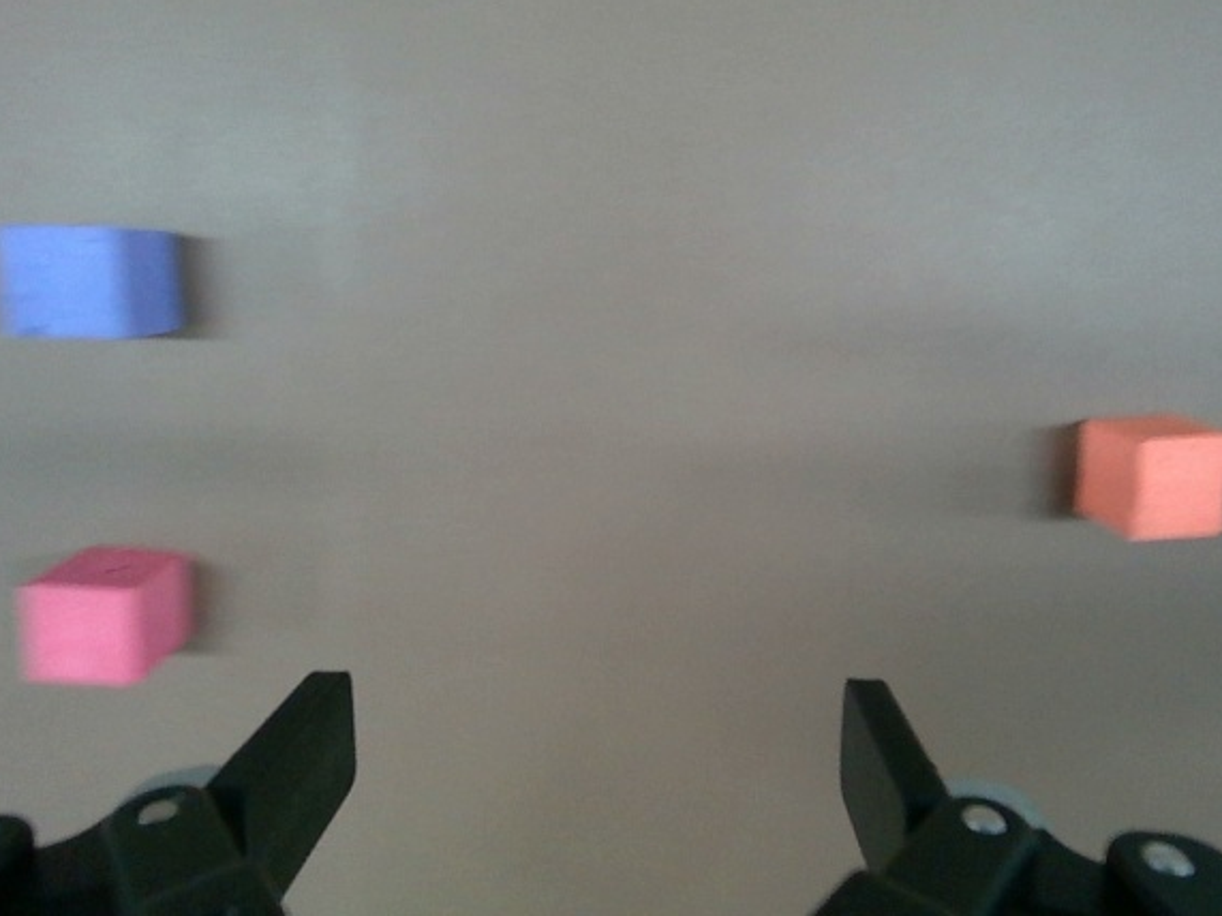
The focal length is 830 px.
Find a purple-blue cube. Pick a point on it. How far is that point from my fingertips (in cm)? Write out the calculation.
Where the fingertips would meet: pixel (598, 725), depth: about 16.4 cm
Purple-blue cube: pixel (88, 283), depth: about 43.3 cm
Forward = object depth - fingertip depth = 43.3 - 16.4 = 26.9 cm
Right of the fingertips: about -28.6 cm
Down from the fingertips: about -13.0 cm
Distance = sqrt(forward^2 + right^2 + down^2) = sqrt(26.9^2 + (-28.6)^2 + (-13.0)^2) = 41.4 cm
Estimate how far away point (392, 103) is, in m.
0.480
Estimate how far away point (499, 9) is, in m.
0.474
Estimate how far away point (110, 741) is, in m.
0.545
